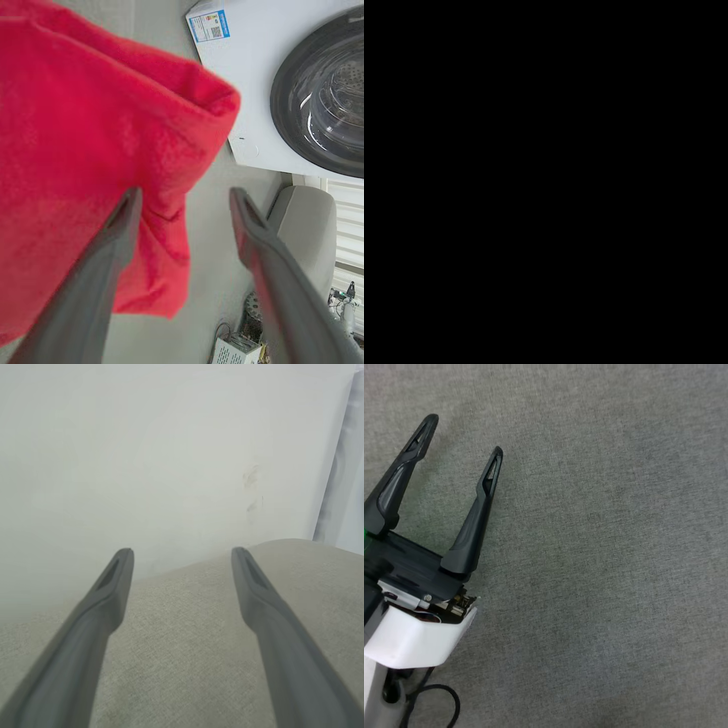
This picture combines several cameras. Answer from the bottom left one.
How far does the camera sit from the pale wall at (70, 466), in cm?
41.0 cm

Give me the range from the camera to the spot at (181, 595). In cm, please.
31.0 cm

Distance of the spot at (68, 526) from the lens, in cm?
43.6 cm

Can you tell how far the spot at (145, 553) is from the camera, in cm?
55.3 cm

I'd like the distance from the camera to the spot at (294, 590). In cm, please.
32.3 cm

Give an estimate of the distance between the pale wall at (70, 466) and the spot at (181, 595). In cm, please.
28.5 cm

Do you think the spot at (135, 597) or the spot at (224, 506) is closer to the camera?
the spot at (135, 597)

Roughly how far is the spot at (226, 516) from the spot at (294, 590) in the actual scene, in cm?
39.1 cm

